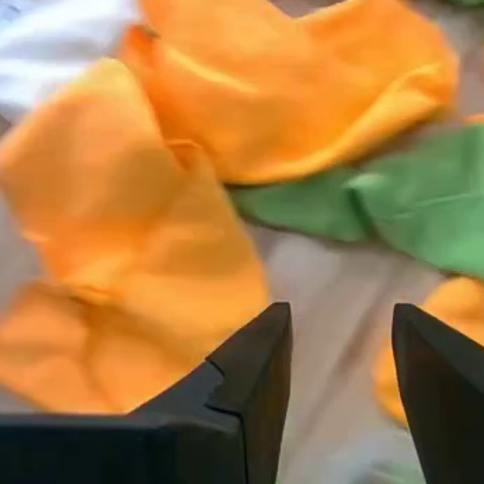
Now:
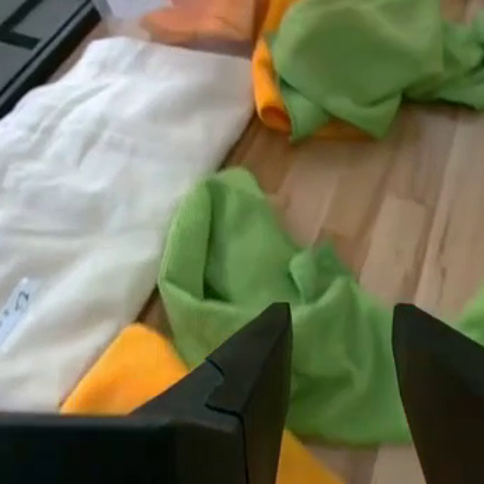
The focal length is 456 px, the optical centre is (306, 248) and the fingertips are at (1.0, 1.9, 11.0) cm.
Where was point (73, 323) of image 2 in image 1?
[62, 49]
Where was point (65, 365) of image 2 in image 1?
[44, 81]
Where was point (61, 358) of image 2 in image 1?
[44, 74]
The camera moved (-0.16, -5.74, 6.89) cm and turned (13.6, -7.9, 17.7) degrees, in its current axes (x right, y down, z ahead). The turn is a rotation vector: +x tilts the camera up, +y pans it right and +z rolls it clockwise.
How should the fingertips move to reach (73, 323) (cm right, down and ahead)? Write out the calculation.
Match in image 1: (62, 49)
Lens distortion: small
Without the rotation = (62, 49) rotated by (-13.6, 7.9, -17.7) degrees = (120, 238)
Parallax in y = 238 - 323 = -85 px
Pixels from centre = 238 - 248 = -10 px
Depth = (focal length * move down - pixels from centre * move ahead) / parallax = (456 * (-5.74) - (-10) * 6.89) / (-85) = (-2617.44 - (-68.9)) / (-85) = -2548.54 / (-85) = 30.0 cm
Right of the camera = (x - centre x) * depth / focal length = (73 - 306) * 30.0 / 456 = -15.3 cm
Down from the camera = (y - centre y) * depth / focal length = (323 - 248) * 30.0 / 456 = 4.9 cm
Offset = (right, down, depth) - fingertips = (-15.3, 4.9, 30.0) - (1.0, 1.9, 11.0) = (-16.3, 3.0, 19.0) cm
Between the fingers? no
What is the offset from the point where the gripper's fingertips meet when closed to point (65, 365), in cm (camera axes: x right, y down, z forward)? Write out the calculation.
Match in image 1: (44, 81)
Lens distortion: small
Without the rotation = (44, 81) rotated by (-13.6, 7.9, -17.7) degrees = (111, 270)
Parallax in y = 270 - 365 = -95 px
Pixels from centre = 270 - 248 = 22 px
Depth = (focal length * move down - pixels from centre * move ahead) / parallax = (456 * (-5.74) - 22 * 6.89) / (-95) = (-2617.44 - 151.58) / (-95) = -2769.02 / (-95) = 29.1 cm
Right of the camera: about -15.5 cm
Down from the camera: about 7.6 cm
Offset = (right, down, depth) - fingertips = (-15.5, 7.6, 29.1) - (1.0, 1.9, 11.0) = (-16.5, 5.7, 18.1) cm
Between the fingers? no
